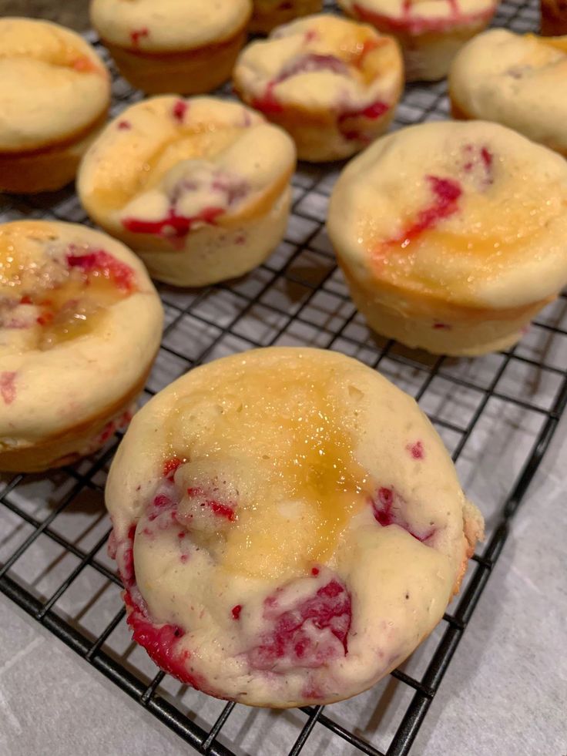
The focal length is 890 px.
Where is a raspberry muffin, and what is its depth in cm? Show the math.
Position in the image: (285, 526)
Opposite edges: (106, 489), (464, 566)
Span in pixels = sqrt((464 - 106)**2 + (566 - 489)**2) = 366 px
Actual span ~ 7.5 cm
Depth = focal length * actual span / span in pixels = 890 * 7.5 / 366 = 18.2 cm
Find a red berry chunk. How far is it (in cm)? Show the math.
Position in the image: (304, 630)
Opposite edges: (250, 663), (350, 603)
Span in pixels = sqrt((350 - 250)**2 + (663 - 603)**2) = 117 px
Actual span ~ 2.2 cm
Depth = focal length * actual span / span in pixels = 890 * 2.2 / 117 = 16.7 cm
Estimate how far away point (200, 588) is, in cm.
17.6
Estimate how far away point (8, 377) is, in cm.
20.6
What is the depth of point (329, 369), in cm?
20.4
